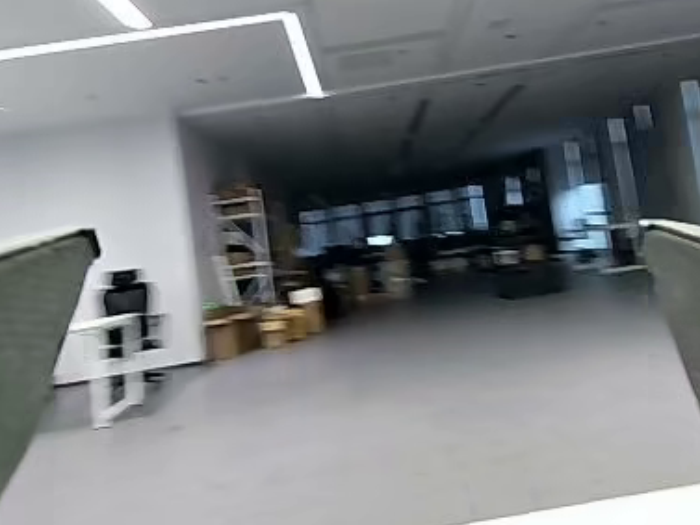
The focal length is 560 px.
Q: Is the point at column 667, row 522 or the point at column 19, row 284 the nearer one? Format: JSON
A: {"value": "point at column 19, row 284"}
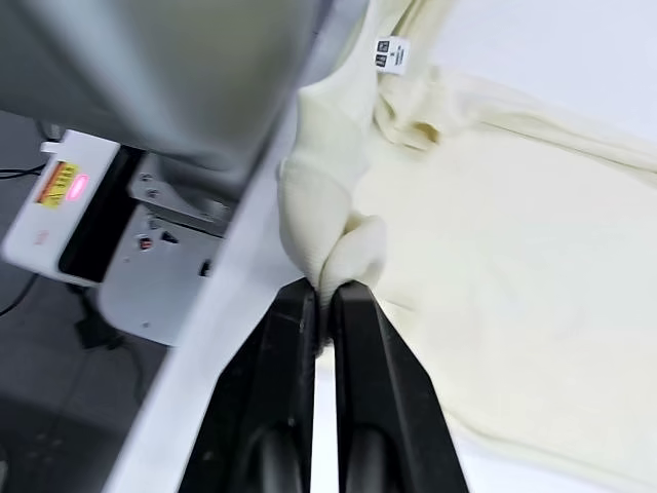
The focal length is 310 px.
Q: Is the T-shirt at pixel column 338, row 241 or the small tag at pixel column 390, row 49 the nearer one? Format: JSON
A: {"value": "T-shirt"}
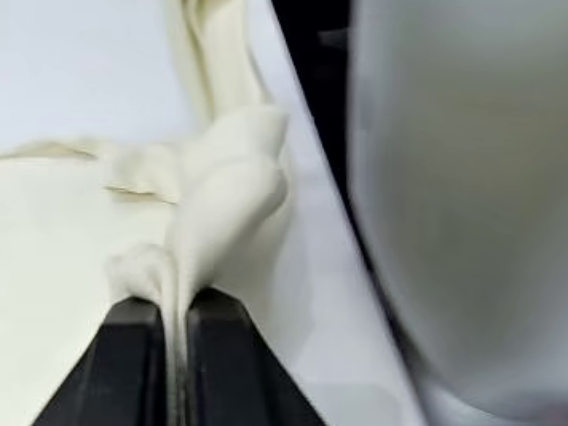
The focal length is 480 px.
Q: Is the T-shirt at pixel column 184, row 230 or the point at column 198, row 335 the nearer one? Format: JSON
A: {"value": "point at column 198, row 335"}
